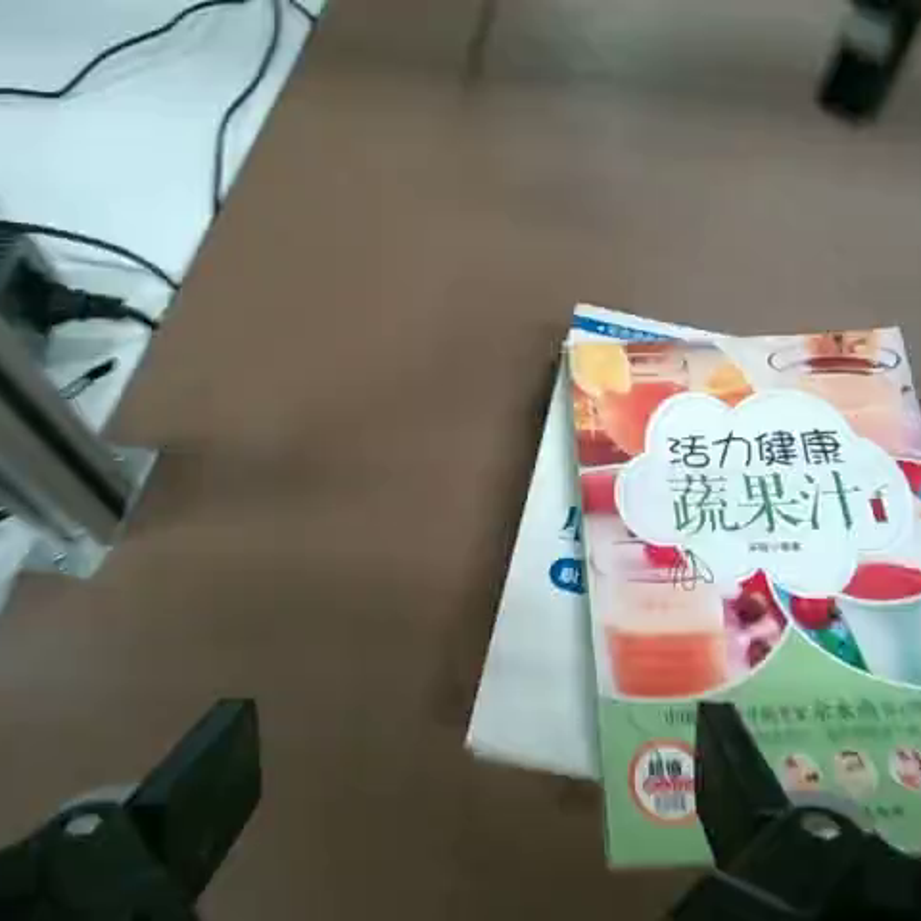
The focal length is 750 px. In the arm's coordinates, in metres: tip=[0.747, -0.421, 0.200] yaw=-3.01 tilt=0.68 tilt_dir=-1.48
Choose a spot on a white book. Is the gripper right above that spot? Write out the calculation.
White book: at (534, 620)
Where the gripper would land: (497, 822)
Offset right in the image ≈ 0.015 m
Offset up in the image ≈ 0.077 m
Image right, in the arm's axes = (cos(yaw), sin(yaw)) = (cos(-3.01), sin(-3.01)) = (-0.991, -0.131)
Image up, in the arm's axes = (-sin(yaw), cos(yaw)) = (0.131, -0.991)
Move = offset right · image right + offset up · image up = 0.015 · (-0.991, -0.131) + 0.077 · (0.131, -0.991) = (-0.005, -0.078) m
New position = tip + move = (0.747, -0.421) + (-0.005, -0.078) = (0.742, -0.499) m
Distance to move = √((-0.005)² + (-0.078)²) = 0.078 m
Lined up (within 0.02 m)? 0.078 ≥ 0.02, so no
